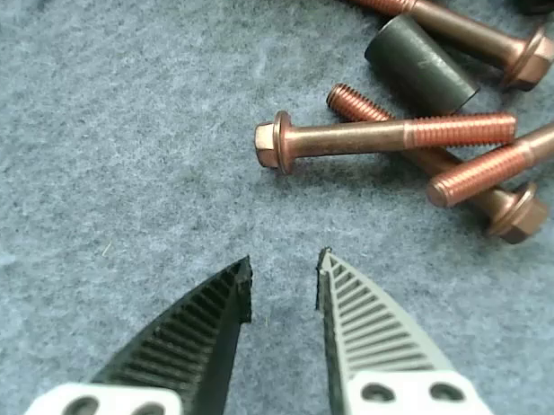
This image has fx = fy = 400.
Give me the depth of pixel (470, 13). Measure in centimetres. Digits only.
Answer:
14.0
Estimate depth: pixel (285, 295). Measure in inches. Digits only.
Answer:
5.4
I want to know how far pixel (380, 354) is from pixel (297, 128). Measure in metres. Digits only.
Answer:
0.072
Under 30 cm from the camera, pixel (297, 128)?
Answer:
Yes
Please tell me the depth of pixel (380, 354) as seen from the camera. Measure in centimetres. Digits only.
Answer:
8.6
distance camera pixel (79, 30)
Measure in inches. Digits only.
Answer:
6.1
